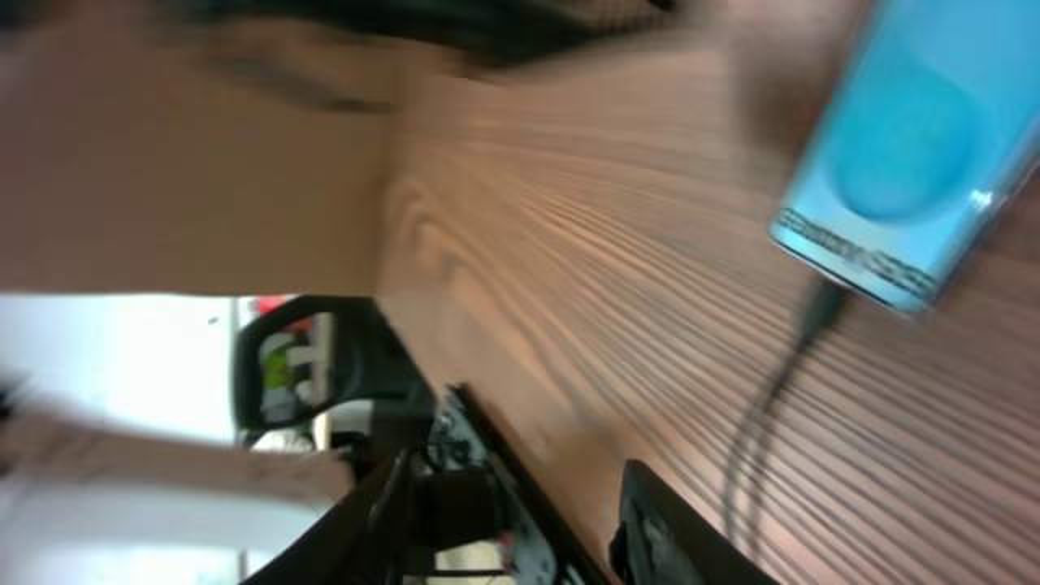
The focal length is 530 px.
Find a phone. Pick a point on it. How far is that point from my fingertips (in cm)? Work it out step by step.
Where the fingertips would meet: pixel (513, 484), depth ≈ 9.5 cm
Phone: pixel (918, 156), depth ≈ 18.5 cm
Ahead = object depth − fingertip depth = 18.5 − 9.5 = 9.0 cm
Right of the fingertips ≈ 14.3 cm
Down from the fingertips ≈ -8.2 cm
Total distance = √(ahead² + right² + down²) = √(9.0² + 14.3² + (-8.2)²) = 18.8 cm
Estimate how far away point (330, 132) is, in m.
0.791
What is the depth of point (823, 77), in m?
0.221
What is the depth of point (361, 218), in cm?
85.8
